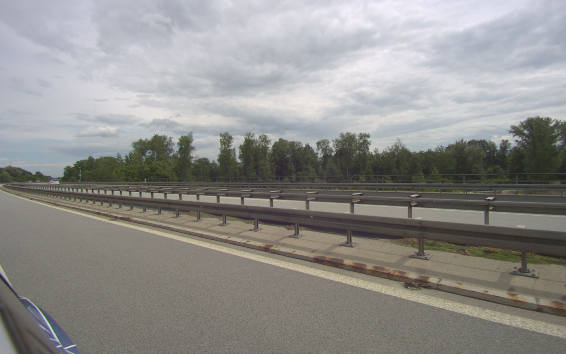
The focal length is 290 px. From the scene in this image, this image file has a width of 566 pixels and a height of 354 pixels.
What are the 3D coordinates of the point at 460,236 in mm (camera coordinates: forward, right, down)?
(4188, 2588, 835)

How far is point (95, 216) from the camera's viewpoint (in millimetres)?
13061

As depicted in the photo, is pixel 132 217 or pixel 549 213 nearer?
pixel 549 213

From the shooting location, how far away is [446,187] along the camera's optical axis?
17148 mm

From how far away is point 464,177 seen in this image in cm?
1761

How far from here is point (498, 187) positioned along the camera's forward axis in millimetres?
15536

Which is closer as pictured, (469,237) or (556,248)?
(556,248)

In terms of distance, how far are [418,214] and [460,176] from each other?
10605 mm

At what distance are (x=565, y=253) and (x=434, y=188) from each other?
50.5ft

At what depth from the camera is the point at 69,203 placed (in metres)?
18.5

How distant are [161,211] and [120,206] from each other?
4.62m

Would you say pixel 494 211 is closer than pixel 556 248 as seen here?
No

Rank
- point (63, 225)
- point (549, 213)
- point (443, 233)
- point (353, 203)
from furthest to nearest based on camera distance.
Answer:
point (63, 225) → point (353, 203) → point (549, 213) → point (443, 233)

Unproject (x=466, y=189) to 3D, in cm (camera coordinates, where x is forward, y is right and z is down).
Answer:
(1650, 1052, 73)

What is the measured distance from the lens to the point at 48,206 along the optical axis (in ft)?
62.2

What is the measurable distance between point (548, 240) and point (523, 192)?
14497 mm

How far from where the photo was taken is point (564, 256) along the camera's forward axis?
349cm

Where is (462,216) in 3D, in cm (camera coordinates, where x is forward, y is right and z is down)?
(858, 536, 116)

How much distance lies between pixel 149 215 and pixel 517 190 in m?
17.5

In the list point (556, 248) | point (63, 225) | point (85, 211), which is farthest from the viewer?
point (85, 211)

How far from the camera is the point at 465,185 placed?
1648 centimetres

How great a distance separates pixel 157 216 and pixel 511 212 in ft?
33.8

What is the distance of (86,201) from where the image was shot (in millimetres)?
19190
